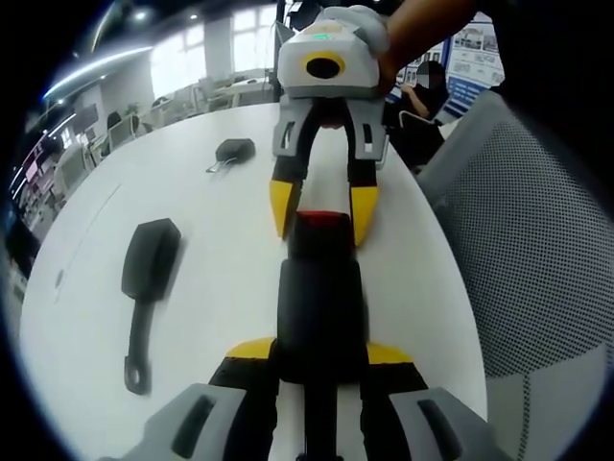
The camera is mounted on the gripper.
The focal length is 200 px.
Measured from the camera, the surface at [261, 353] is 8.8 cm away.
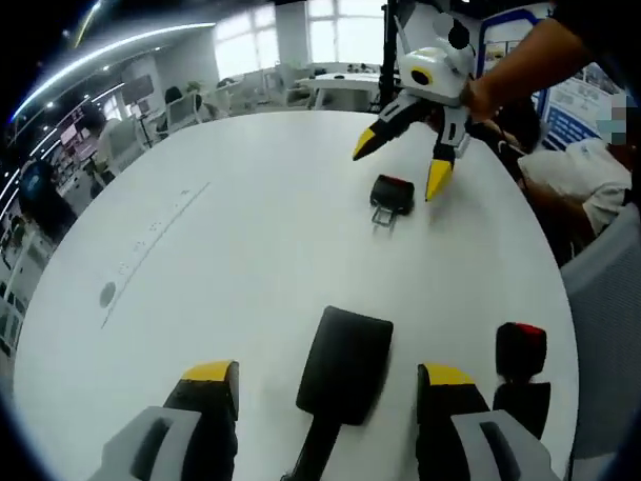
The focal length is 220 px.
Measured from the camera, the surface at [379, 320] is 14.2 cm away.
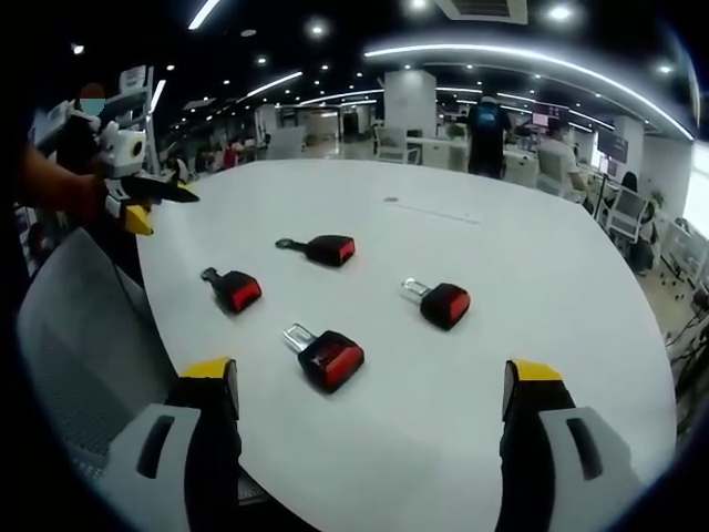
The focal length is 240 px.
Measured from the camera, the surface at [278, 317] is 27.5 cm away.
